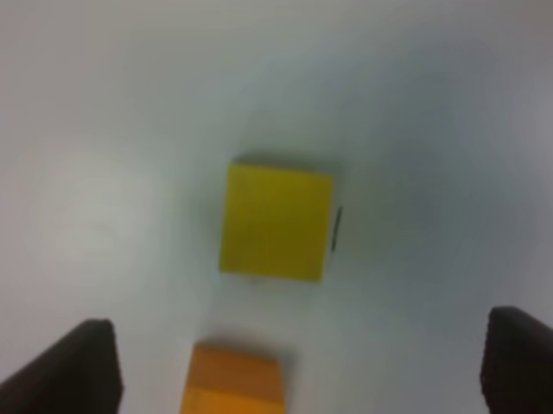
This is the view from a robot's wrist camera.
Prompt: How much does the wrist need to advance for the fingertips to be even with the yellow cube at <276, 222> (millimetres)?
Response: 77

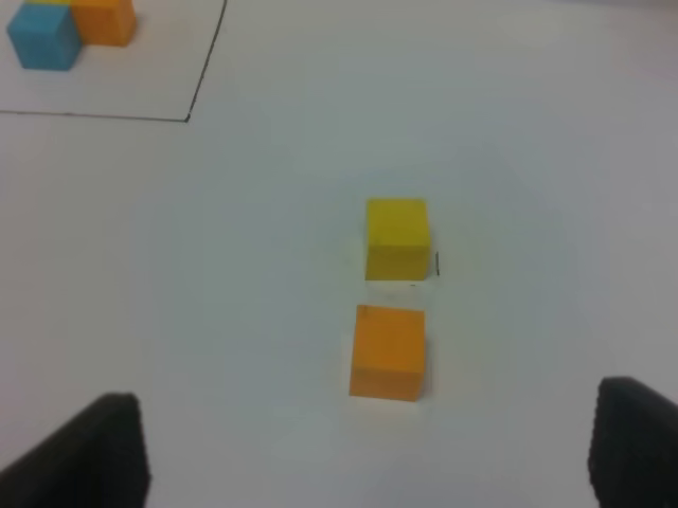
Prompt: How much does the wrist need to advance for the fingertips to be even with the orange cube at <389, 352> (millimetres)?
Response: 209

